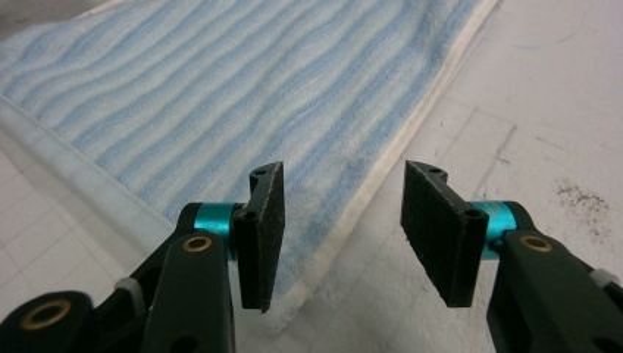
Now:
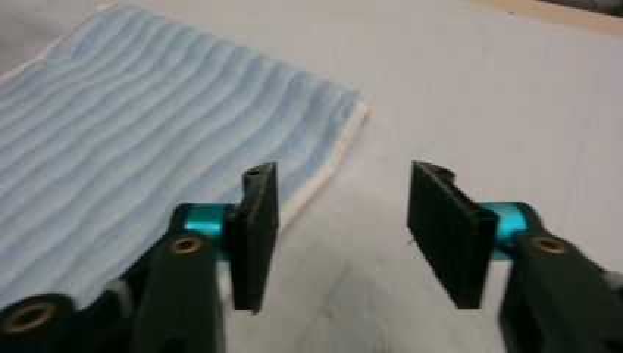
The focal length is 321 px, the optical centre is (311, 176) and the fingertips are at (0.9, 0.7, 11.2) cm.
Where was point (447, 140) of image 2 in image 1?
[592, 30]
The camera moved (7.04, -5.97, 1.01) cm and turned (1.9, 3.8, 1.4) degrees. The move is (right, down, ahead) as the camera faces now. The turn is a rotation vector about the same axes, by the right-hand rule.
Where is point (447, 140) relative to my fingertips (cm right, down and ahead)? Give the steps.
Same point in image 1: (592, 30)
Lens distortion: small
Without the rotation = (592, 30) rotated by (-1.9, -3.8, -1.4) degrees = (550, 44)
Parallax in x = 550 − 447 = 103 px
Pixels from centre = 550 − 311 = 239 px
Depth = (focal length × move right − pixels from centre × move ahead) / parallax = (321 × 7.04 − 239 × 1.01) / 103 = (2259.84 − 241.39) / 103 = 2018.45 / 103 = 19.6 cm
Right of the camera = (x − centre x) × depth / focal length = (447 − 311) × 19.6 / 321 = 8.3 cm
Down from the camera = (y − centre y) × depth / focal length = (140 − 176) × 19.6 / 321 = -2.2 cm
From the fingertips = (right, down, depth) − fingertips = (8.3, -2.2, 19.6) − (0.9, 0.7, 11.2) = (7.4, -2.9, 8.4) cm
Is that point where the fingertips would close? no
